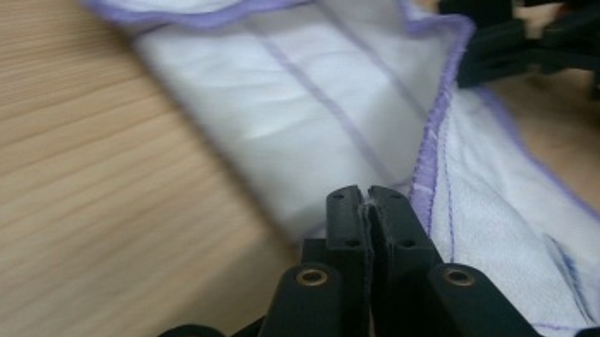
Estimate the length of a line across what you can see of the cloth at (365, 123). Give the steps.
Actual size ≈ 21.3 cm
Endpoints: (134, 35), (595, 211)
Size in pixels = √((595 − 134)² + (211 − 35)²) = 493 px
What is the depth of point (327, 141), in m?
0.119
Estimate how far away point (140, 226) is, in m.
0.108
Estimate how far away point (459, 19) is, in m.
0.171
